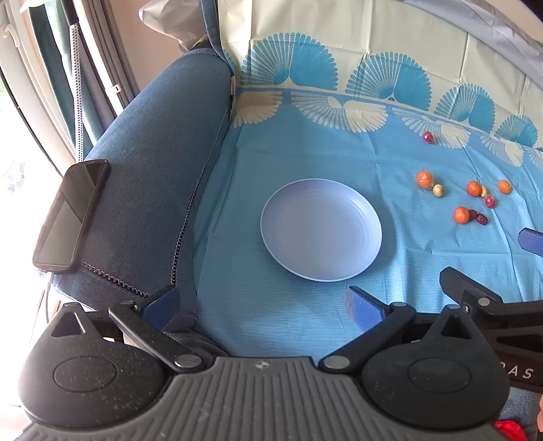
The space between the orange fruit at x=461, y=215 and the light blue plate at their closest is 18.9 cm.
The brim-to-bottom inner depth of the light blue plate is 1.8 cm.
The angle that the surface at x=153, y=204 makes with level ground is 63°.
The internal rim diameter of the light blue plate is 18.3 cm.
